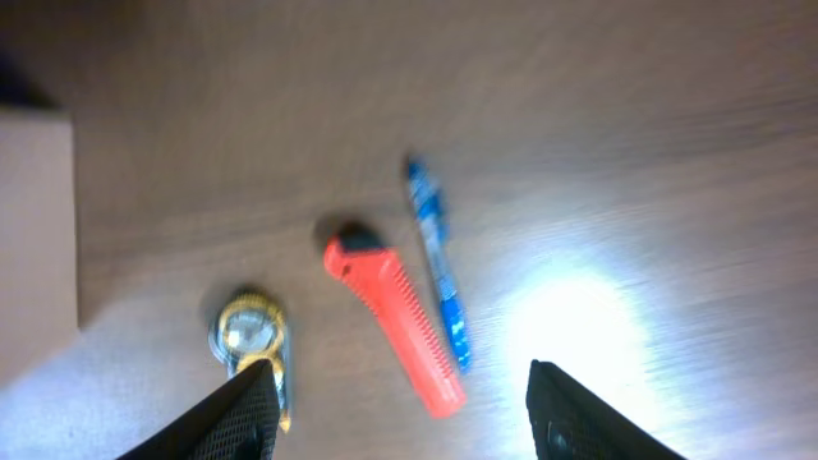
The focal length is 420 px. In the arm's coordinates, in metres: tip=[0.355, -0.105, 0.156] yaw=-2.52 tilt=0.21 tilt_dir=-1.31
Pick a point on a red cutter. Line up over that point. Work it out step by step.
Red cutter: pixel (362, 262)
Going straight down, the gripper lands at: (386, 224)
Error right in the image ≈ -0.014 m
Error up in the image ≈ -0.020 m
Image right, in the arm's axes = (cos(yaw), sin(yaw)) = (cos(-2.52), sin(-2.52)) = (-0.813, -0.582)
Image up, in the arm's axes = (-sin(yaw), cos(yaw)) = (0.582, -0.813)
Move = error right · image right + error up · image up = -0.014 · (-0.813, -0.582) + (-0.020) · (0.582, -0.813) = (0.000, 0.024) m
Target = tip + move = (0.355, -0.105) + (0.000, 0.024) = (0.355, -0.081) m
Length of the move = √(0.000² + 0.024²) = 0.024 m
Lined up before the move (within 0.02 m)? 0.024 ≥ 0.02, so no
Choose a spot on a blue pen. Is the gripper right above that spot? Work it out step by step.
Blue pen: pixel (424, 187)
Going straight down, the gripper lands at: (386, 224)
Error right in the image ≈ 0.023 m
Error up in the image ≈ 0.023 m
Image right, in the arm's axes = (cos(yaw), sin(yaw)) = (cos(-2.52), sin(-2.52)) = (-0.813, -0.582)
Image up, in the arm's axes = (-sin(yaw), cos(yaw)) = (0.582, -0.813)
Move = error right · image right + error up · image up = 0.023 · (-0.813, -0.582) + 0.023 · (0.582, -0.813) = (-0.005, -0.032) m
Target = tip + move = (0.355, -0.105) + (-0.005, -0.032) = (0.350, -0.137) m
Length of the move = √((-0.005)² + (-0.032)²) = 0.032 m
Lined up (within 0.02 m)? 0.032 ≥ 0.02, so no
